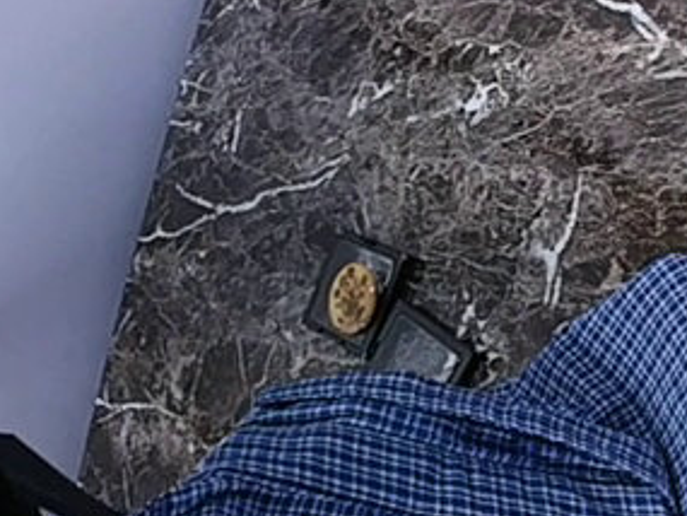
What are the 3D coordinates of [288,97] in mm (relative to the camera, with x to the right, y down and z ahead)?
(-43, -127, 647)

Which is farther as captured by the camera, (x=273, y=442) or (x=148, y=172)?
(x=148, y=172)

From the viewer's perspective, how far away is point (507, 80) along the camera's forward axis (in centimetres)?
47.9

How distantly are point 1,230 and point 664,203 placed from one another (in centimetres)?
58.2

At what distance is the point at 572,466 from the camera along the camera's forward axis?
29.2cm

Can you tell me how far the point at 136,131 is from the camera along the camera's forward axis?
80.1 centimetres

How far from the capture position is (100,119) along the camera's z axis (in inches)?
30.62

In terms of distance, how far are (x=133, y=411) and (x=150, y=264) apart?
0.454ft

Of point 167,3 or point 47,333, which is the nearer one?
point 47,333

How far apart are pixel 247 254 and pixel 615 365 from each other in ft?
1.19

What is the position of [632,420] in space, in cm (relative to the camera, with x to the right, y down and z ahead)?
(11.8, 6.4, 31.7)

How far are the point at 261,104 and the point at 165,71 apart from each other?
19.4cm

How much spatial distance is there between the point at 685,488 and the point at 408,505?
10.5cm

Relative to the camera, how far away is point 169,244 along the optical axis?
729 millimetres

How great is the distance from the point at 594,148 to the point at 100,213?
51.8cm

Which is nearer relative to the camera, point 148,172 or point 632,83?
point 632,83

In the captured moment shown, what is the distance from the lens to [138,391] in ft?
2.30

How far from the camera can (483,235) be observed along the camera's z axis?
461mm

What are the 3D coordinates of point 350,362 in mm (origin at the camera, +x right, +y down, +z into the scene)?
(5, 65, 513)

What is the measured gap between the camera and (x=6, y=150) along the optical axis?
720mm

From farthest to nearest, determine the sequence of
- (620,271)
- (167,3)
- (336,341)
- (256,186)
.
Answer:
(167,3) > (256,186) > (336,341) > (620,271)

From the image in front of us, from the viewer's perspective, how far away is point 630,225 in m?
0.39

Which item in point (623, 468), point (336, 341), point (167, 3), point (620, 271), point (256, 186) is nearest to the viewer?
point (623, 468)
